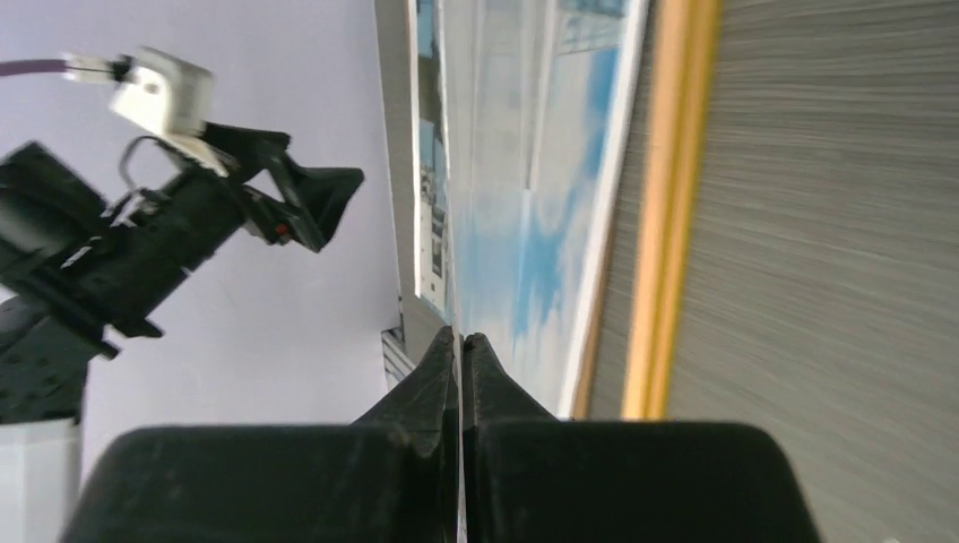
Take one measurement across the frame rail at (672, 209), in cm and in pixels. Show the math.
True size ≈ 3.1 cm
Edge pixels: (641, 206), (694, 212)
Apparent size = √((694 - 641)² + (212 - 206)²) = 53 px
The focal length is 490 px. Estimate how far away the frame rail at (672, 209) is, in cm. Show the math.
Depth = focal length · true size / apparent size = 490 · 3.1 / 53 = 28.7 cm
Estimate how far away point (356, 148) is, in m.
0.711
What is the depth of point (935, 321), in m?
0.207
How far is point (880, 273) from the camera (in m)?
0.219
